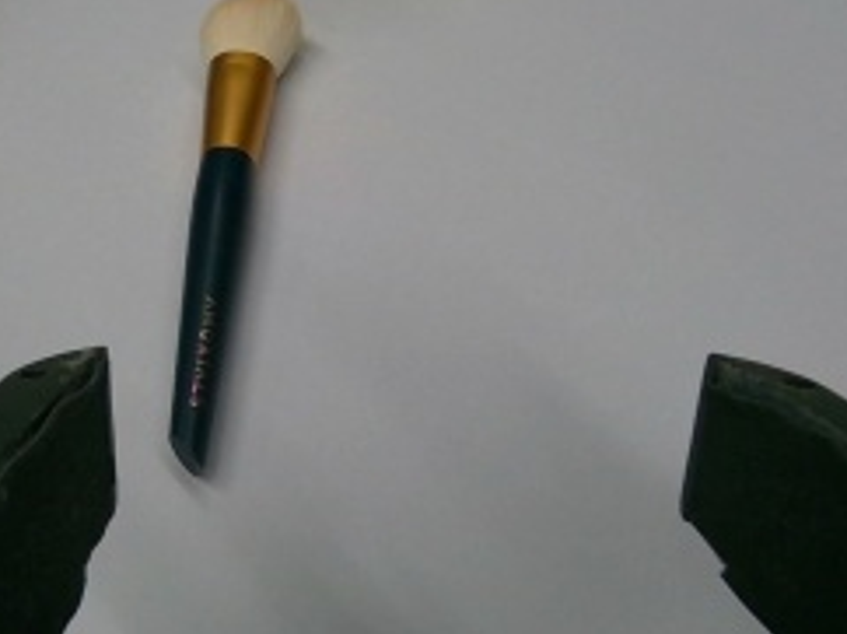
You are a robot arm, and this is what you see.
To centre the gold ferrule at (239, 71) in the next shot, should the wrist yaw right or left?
left

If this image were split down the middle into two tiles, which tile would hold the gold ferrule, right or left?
left

